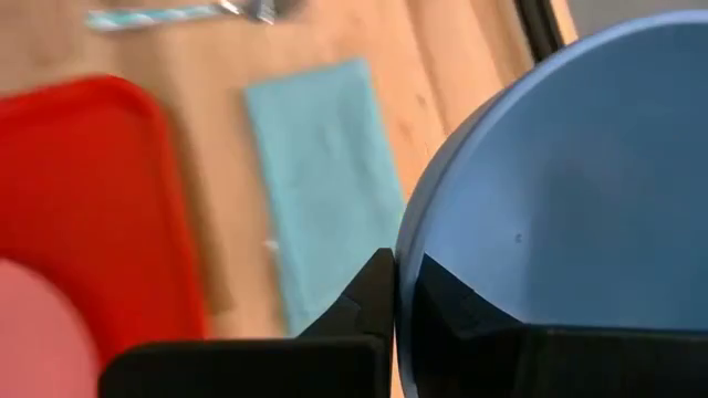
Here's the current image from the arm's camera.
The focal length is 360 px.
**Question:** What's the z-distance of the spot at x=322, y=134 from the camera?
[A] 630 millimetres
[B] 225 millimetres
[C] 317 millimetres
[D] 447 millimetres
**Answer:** C

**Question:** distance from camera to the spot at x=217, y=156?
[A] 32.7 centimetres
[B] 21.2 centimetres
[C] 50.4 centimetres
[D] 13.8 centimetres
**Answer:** A

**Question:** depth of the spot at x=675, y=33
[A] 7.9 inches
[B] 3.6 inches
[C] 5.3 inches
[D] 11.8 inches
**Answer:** B

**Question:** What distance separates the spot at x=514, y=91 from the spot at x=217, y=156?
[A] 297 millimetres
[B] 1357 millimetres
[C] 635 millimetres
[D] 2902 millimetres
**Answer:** A

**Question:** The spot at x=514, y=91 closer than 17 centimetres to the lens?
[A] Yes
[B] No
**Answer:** A

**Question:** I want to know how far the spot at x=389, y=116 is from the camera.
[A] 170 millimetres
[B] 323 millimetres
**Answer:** B

